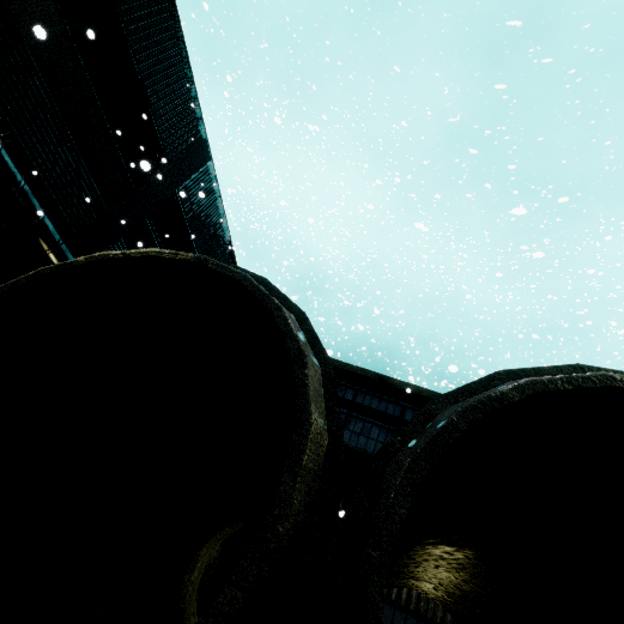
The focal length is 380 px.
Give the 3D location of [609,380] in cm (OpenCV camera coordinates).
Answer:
(109, 25, 145)

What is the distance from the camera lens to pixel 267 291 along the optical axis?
196cm

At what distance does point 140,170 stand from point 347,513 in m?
14.6

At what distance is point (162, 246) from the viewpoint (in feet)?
49.7

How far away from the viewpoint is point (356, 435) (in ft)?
29.4

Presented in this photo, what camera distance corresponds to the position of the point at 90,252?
1186 cm

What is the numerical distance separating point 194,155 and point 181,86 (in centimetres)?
243

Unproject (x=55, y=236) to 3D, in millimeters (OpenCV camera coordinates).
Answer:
(-6430, -1899, 9346)

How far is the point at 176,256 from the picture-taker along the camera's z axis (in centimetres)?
199

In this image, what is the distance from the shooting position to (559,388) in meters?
1.43

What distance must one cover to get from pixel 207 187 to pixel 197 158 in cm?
169

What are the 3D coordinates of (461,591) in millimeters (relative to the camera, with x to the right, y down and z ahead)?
(1651, 3096, 4451)

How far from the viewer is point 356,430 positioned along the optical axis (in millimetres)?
9046

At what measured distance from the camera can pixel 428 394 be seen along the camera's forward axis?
30.5 feet

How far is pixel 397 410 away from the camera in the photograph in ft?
30.7
